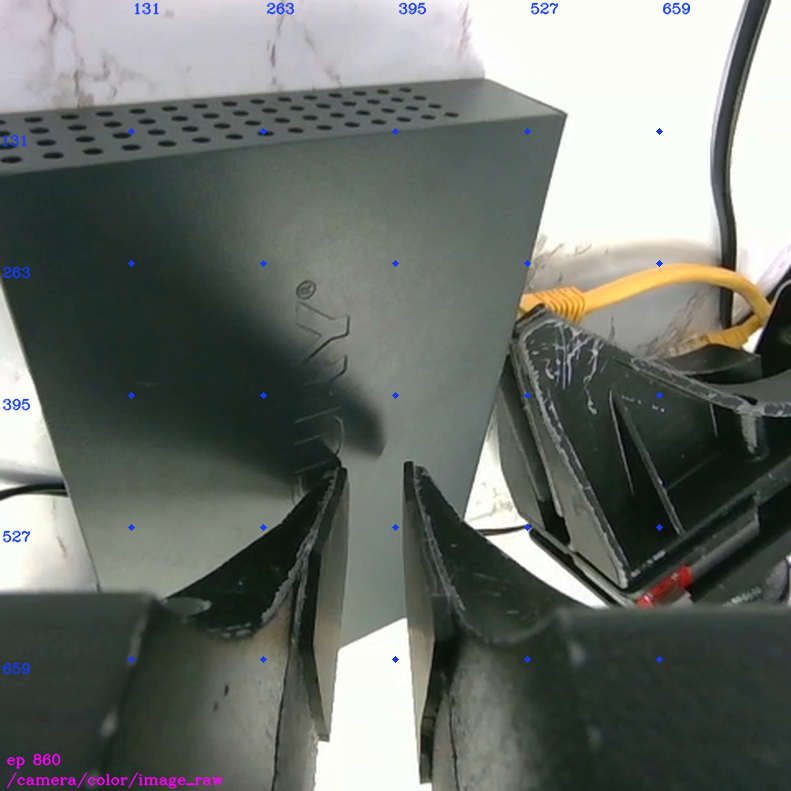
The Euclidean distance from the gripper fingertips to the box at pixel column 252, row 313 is 5.6cm.
